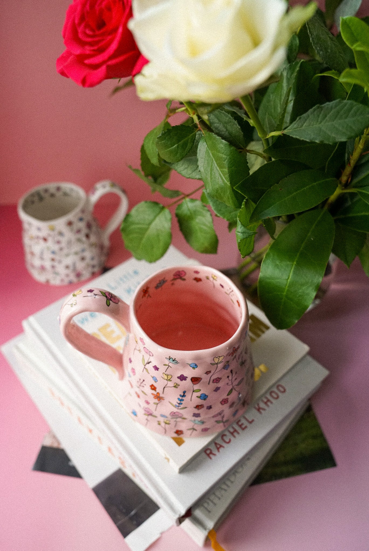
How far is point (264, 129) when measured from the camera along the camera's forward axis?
13.3 inches

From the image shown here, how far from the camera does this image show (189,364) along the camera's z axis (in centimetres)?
33

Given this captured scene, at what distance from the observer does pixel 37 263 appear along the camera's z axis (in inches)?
24.5

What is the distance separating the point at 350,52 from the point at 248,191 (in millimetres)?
159

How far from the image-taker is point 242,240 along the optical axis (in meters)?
0.33

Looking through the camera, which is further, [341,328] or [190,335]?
[341,328]

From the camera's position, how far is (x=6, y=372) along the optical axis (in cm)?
57

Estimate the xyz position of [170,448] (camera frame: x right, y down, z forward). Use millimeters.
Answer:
(-13, 161, 401)

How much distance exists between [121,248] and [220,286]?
0.34 metres

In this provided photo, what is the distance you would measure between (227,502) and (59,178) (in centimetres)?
55

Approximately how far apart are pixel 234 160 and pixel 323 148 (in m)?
0.11

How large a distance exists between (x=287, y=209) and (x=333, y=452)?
1.01 feet

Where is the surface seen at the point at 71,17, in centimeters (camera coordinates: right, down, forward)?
(-8, -17, 29)

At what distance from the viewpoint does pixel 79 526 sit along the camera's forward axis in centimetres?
46

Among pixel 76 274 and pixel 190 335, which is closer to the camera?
pixel 190 335

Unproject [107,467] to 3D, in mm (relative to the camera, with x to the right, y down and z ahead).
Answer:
(-86, 216, 484)

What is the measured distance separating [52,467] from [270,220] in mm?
374

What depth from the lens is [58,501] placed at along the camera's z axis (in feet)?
1.55

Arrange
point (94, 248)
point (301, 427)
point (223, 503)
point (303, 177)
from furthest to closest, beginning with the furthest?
1. point (94, 248)
2. point (301, 427)
3. point (223, 503)
4. point (303, 177)

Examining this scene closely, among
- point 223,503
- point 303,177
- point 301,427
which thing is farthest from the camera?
point 301,427

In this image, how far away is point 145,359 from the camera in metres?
0.35

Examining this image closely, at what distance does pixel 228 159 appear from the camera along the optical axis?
1.01ft

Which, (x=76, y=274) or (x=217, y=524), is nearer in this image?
(x=217, y=524)
